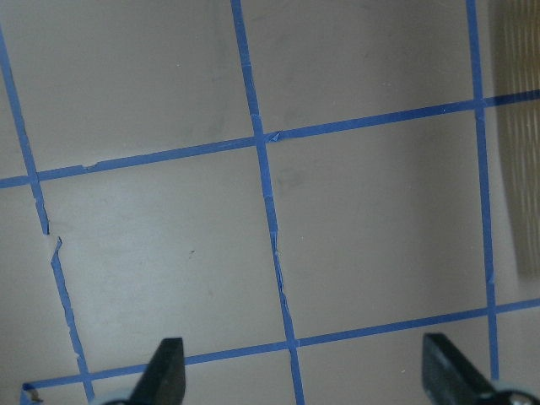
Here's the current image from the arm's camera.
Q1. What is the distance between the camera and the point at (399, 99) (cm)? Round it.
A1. Maybe 42cm.

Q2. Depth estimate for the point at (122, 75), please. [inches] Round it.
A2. The depth is 16in.

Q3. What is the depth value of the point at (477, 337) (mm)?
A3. 467mm.

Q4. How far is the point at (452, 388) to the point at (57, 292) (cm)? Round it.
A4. Just about 44cm.

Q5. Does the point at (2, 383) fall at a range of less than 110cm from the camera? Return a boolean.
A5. True

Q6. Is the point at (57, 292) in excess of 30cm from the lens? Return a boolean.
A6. True

